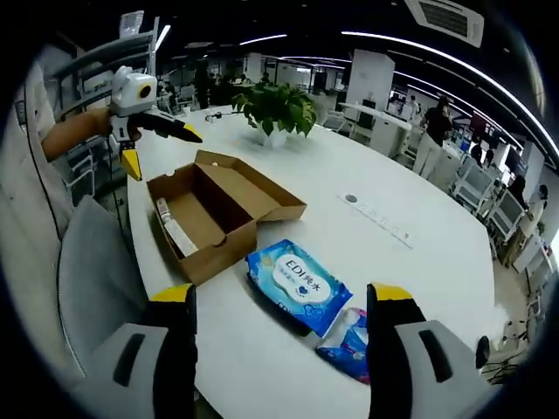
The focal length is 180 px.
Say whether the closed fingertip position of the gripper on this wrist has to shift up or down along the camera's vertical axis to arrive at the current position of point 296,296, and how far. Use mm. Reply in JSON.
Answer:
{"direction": "down", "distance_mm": 84}

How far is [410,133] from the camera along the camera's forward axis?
2.25 metres

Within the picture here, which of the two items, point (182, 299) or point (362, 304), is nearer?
point (182, 299)

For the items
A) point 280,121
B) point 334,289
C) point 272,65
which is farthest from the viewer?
point 272,65

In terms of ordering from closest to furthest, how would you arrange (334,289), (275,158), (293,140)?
(334,289)
(275,158)
(293,140)

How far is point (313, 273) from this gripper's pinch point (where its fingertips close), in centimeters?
19.3

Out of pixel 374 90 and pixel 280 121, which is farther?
pixel 374 90

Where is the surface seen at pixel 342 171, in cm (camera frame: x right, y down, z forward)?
(24.6, -13.6, 68.8)

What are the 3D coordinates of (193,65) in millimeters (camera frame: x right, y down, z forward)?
(-2889, -4673, 4284)

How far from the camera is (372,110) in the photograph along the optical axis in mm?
3021

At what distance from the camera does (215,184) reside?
1.327ft

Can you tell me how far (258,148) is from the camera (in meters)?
0.78

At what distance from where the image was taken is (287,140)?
88.5 centimetres

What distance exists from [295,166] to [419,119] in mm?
5220

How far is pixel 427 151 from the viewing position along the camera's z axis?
185.5cm

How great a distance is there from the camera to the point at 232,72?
194.72 inches

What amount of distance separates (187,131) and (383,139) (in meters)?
3.14

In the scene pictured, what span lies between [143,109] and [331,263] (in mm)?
470

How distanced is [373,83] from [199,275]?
591.6 cm

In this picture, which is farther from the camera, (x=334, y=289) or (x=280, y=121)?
(x=280, y=121)

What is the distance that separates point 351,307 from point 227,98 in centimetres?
340.2

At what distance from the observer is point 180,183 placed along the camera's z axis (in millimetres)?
467

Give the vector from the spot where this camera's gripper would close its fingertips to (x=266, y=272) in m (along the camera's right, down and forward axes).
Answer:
(-0.034, 0.056, 0.166)

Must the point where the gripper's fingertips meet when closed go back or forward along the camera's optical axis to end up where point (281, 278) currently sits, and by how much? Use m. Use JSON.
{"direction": "forward", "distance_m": 0.157}

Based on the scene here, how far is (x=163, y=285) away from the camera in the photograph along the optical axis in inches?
11.16

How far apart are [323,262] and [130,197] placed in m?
0.62

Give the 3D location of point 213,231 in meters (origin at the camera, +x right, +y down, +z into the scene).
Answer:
(-0.154, 0.059, 0.403)
